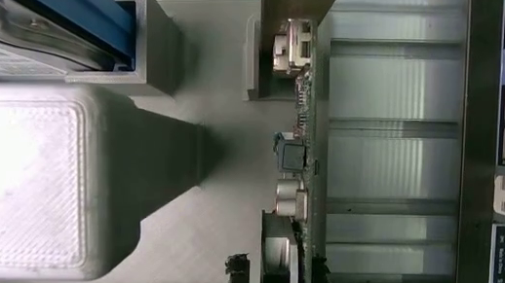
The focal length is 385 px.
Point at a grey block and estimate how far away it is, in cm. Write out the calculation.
Position in the image: (21, 186)
Edges: (73, 280), (77, 87)
Size in the image = √((77 − 73)² + (280 − 87)²) = 193 px
True size ≈ 2.7 cm
Distance = focal length × true size / size in the image = 385 × 2.7 / 193 = 5.4 cm
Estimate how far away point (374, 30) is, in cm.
19.0
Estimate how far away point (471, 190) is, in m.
0.18
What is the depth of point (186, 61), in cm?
19.0
